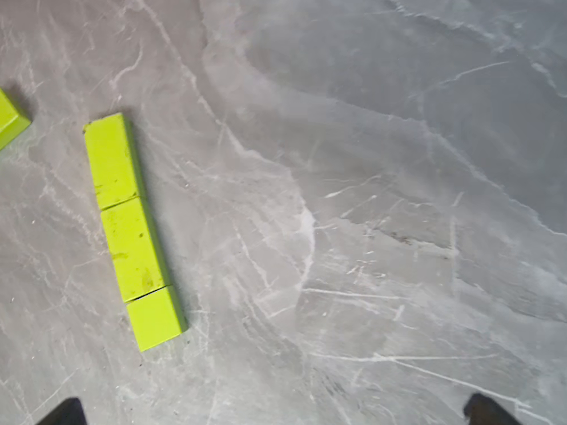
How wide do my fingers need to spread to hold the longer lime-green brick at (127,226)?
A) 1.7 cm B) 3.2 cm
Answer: B) 3.2 cm
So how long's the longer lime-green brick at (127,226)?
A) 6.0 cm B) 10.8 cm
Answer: A) 6.0 cm
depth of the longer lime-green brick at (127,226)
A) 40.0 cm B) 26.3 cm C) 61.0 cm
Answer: B) 26.3 cm
